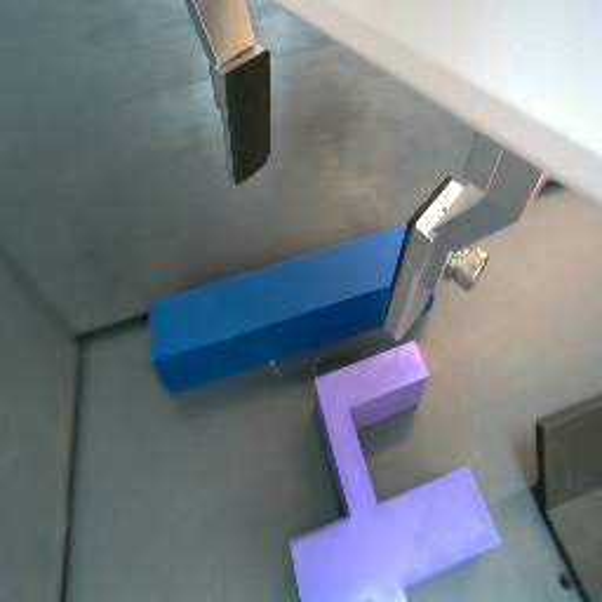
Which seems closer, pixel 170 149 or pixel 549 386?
pixel 549 386

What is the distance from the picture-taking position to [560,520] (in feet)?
0.667

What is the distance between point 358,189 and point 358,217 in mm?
17

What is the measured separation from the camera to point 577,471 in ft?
0.669

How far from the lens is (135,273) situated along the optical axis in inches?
11.15

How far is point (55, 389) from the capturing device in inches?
9.99

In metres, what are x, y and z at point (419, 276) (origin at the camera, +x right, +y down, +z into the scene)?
(0.042, -0.007, 0.122)

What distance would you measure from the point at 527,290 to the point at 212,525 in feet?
0.852

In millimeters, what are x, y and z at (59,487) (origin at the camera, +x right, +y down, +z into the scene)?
(-147, 87, 229)

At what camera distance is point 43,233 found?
0.894ft

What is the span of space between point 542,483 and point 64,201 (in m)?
0.344

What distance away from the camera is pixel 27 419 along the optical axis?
23.2 centimetres

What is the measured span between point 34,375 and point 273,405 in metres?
0.163

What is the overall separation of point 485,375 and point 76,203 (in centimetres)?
31.0

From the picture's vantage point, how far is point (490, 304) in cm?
27.7

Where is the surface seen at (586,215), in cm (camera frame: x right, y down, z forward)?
(24.8, -5.6, 30.9)

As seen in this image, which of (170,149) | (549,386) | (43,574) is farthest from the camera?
(170,149)

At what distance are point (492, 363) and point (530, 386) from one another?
25 mm

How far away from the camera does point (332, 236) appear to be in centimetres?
29.9

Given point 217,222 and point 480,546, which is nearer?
point 480,546

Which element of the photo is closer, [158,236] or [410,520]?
[410,520]

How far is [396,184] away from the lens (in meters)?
0.301

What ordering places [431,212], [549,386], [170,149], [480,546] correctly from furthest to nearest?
[170,149], [549,386], [480,546], [431,212]
